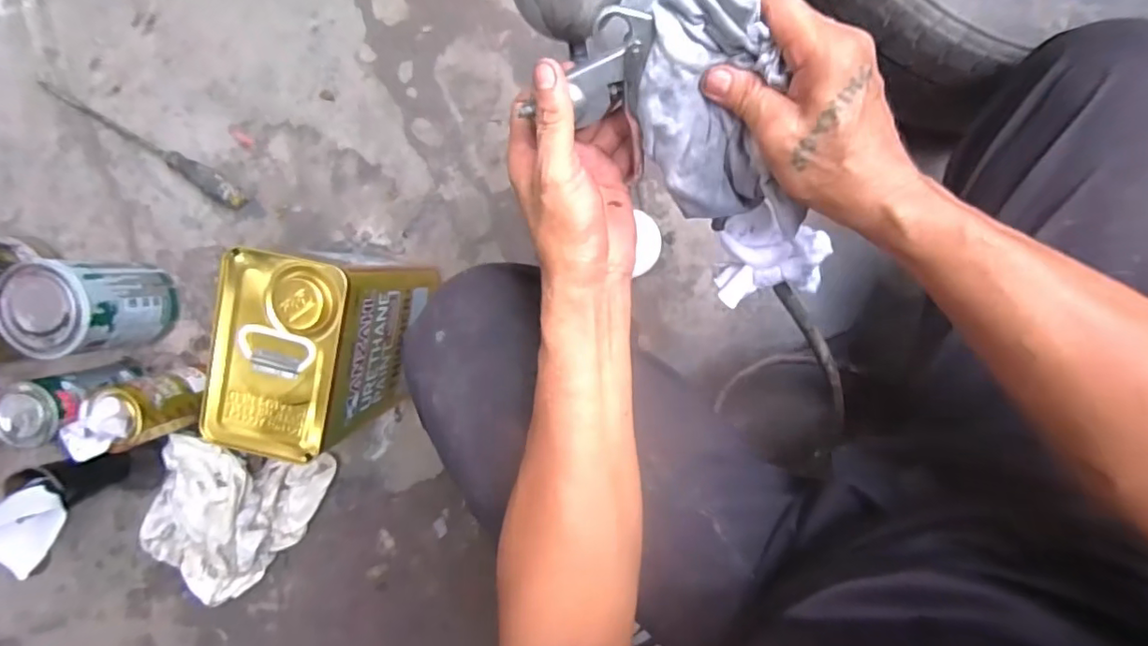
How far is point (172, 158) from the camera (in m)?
0.678
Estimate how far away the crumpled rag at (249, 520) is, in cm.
73.1
